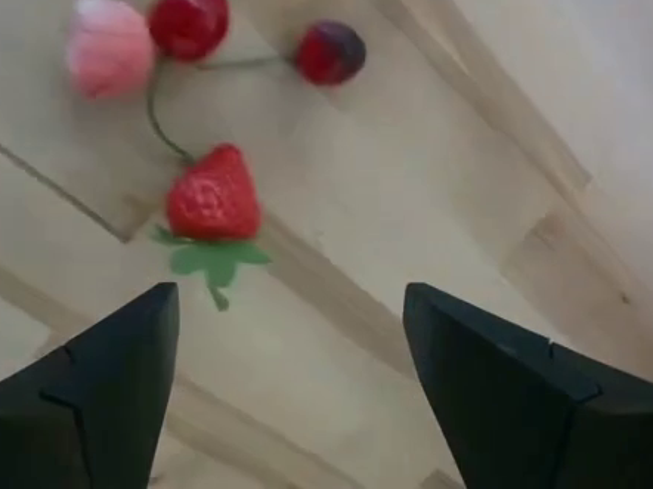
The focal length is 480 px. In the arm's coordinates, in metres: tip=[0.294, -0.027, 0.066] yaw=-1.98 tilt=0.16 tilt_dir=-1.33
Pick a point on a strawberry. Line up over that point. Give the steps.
Strawberry: pixel (213, 195)
Going straight down, the gripper lands at: (262, 219)
Offset right in the image ≈ -0.019 m
Offset up in the image ≈ 0.014 m
Image right, in the arm's axes = (cos(yaw), sin(yaw)) = (cos(-1.98), sin(-1.98)) = (-0.398, -0.917)
Image up, in the arm's axes = (-sin(yaw), cos(yaw)) = (0.917, -0.398)
Move = offset right * image right + offset up * image up = -0.019 * (-0.398, -0.917) + 0.014 * (0.917, -0.398) = (0.020, 0.012) m
Goal = tip + move = (0.294, -0.027) + (0.020, 0.012) = (0.314, -0.015) m
Length of the move = sqrt(0.020^2 + 0.012^2) = 0.023 m
Lined up before moving (within 0.02 m)? 0.023 >= 0.02, so no
